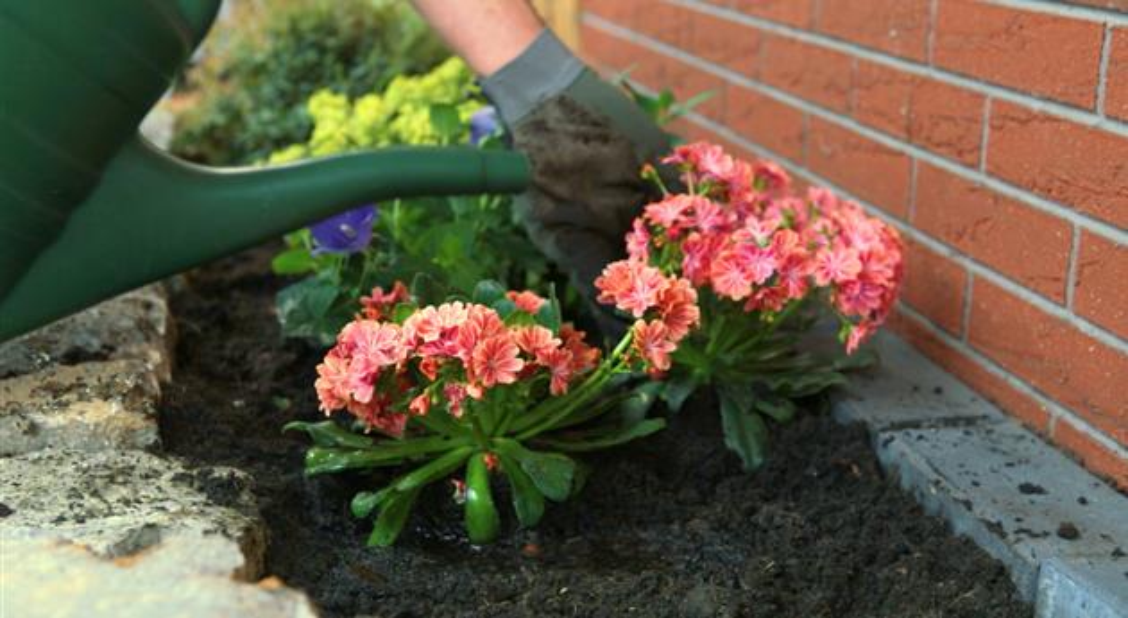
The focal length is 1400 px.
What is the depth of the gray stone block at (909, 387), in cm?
181.9
